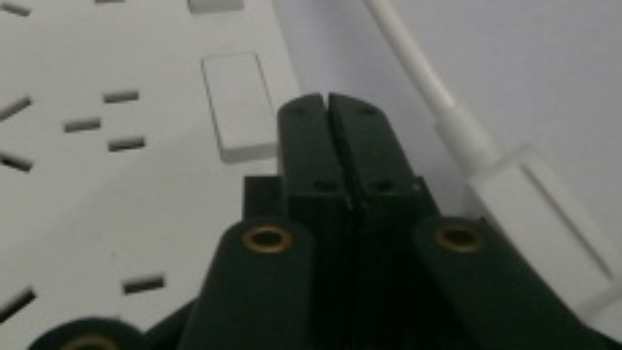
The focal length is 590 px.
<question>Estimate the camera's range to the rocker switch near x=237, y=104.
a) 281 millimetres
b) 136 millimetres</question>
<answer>b)</answer>
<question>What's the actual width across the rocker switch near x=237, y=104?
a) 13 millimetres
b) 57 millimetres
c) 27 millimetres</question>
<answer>a)</answer>
